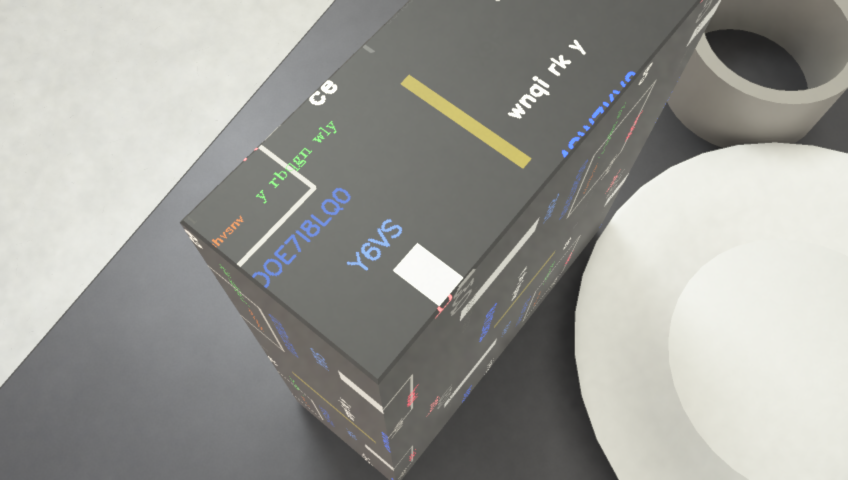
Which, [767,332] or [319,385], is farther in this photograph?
[767,332]

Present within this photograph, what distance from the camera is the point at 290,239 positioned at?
18.0 centimetres

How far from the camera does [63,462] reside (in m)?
0.36

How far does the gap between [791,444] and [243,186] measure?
0.966ft

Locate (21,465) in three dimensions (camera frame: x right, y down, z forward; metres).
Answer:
(-0.183, 0.103, 0.355)

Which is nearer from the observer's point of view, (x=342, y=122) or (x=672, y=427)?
(x=342, y=122)

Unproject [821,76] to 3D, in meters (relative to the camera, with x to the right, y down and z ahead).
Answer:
(0.218, -0.089, 0.427)

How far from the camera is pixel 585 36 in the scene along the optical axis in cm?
20.4

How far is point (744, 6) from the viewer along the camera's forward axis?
0.44 metres

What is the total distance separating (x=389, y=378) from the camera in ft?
0.57

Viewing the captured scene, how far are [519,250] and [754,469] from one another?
21.1 cm

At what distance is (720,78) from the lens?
38.7 cm

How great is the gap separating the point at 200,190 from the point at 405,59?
241 mm

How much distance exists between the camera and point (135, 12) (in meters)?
1.33

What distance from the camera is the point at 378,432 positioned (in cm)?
23.7

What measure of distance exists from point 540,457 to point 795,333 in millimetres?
140

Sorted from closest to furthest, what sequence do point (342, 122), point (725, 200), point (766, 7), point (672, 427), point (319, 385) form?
point (342, 122) → point (319, 385) → point (672, 427) → point (725, 200) → point (766, 7)

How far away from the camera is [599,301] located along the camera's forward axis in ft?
1.22

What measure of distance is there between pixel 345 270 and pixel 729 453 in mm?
256

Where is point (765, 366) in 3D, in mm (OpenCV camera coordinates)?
(164, 61, 374)

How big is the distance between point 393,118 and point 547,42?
0.151ft

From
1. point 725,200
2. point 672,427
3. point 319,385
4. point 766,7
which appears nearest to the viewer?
point 319,385

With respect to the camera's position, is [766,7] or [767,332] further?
[766,7]
